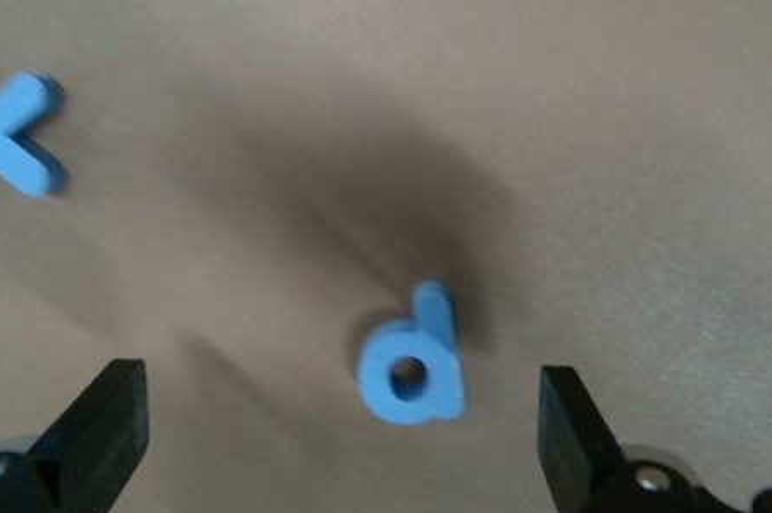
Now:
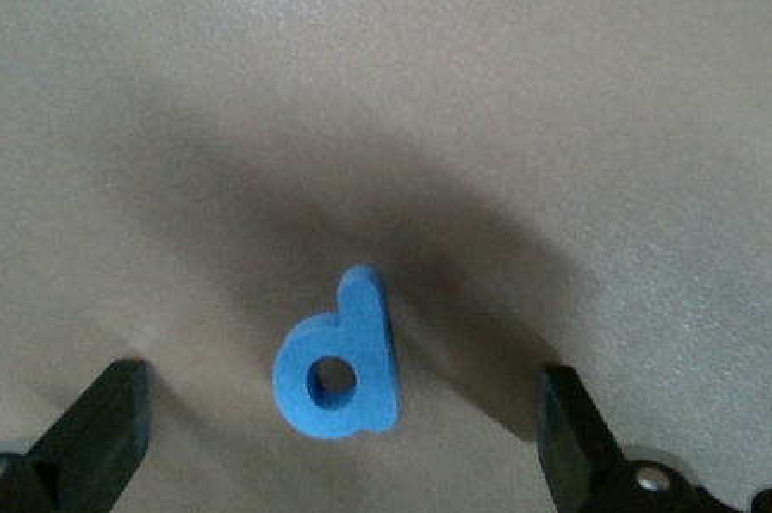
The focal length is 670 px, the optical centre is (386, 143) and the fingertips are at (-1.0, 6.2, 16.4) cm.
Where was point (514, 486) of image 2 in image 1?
[538, 474]
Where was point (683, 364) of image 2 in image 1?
[703, 365]
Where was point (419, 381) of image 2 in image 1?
[478, 376]
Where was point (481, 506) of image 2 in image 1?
[528, 485]
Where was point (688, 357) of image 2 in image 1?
[707, 359]
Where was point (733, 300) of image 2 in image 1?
[746, 312]
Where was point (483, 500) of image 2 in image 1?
[529, 480]
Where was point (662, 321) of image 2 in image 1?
[685, 329]
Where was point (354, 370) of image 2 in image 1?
[426, 367]
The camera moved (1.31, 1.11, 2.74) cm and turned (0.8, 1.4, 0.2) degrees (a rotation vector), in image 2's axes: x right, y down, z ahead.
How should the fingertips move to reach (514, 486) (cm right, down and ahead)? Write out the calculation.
Same point in image 1: (538, 474)
Lens distortion: small
With the camera's turn undone = (538, 474) rotated by (-0.8, -1.4, -0.2) degrees = (523, 483)
Disparity in x = 523 - 514 = 9 px, too small to triangulate
Depth: about 15.1 cm
Right of the camera = (x - centre x) * depth / focal length = (514 - 386) * 15.1 / 670 = 2.9 cm
Down from the camera = (y - centre y) * depth / focal length = (486 - 143) * 15.1 / 670 = 7.7 cm
From the fingertips = (right, down, depth) - fingertips = (2.9, 7.7, 15.1) - (-1.0, 6.2, 16.4) = (3.9, 1.5, -1.3) cm
Would the fingertips close on that exact spot? maybe
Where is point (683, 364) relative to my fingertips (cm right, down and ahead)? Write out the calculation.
Same point in image 1: (703, 365)
Lens distortion: small
With the camera's turn undone = (703, 365) rotated by (-0.8, -1.4, -0.2) degrees = (685, 372)
Disparity in y = 372 - 364 = 8 px, too small to triangulate
Depth: about 14.8 cm
Right of the camera = (x - centre x) * depth / focal length = (683 - 386) * 14.8 / 670 = 6.6 cm
Down from the camera = (y - centre y) * depth / focal length = (364 - 143) * 14.8 / 670 = 4.9 cm
From the fingertips = (right, down, depth) - fingertips = (6.6, 4.9, 14.8) - (-1.0, 6.2, 16.4) = (7.6, -1.3, -1.6) cm
Would the fingertips close on that exact spot? no
